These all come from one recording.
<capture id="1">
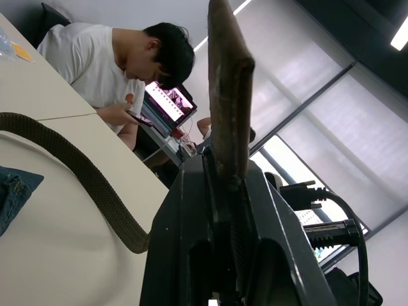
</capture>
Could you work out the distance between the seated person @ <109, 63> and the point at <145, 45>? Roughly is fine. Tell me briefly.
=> Around 15 centimeters.
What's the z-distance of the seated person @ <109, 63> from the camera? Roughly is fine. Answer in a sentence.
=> I'd say 95 centimeters.
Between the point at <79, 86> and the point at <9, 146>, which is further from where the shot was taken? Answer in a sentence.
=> I'd go with the point at <79, 86>.
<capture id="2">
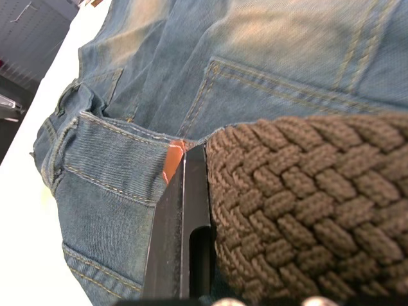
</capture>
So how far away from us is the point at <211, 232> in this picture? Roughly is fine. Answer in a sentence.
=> I'd say 6 centimeters.
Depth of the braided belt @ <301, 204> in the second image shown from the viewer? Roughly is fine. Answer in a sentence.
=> The camera is 6 centimeters from the braided belt @ <301, 204> in the second image shown.
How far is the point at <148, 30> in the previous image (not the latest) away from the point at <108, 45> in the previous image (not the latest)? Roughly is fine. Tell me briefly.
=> ~16 centimeters
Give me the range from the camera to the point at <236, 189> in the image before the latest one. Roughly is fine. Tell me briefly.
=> 7 centimeters.
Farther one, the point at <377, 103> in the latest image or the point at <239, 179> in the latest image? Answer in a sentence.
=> The point at <377, 103> in the latest image is further away.
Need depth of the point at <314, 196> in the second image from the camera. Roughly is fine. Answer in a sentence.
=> It's about 6 centimeters away.
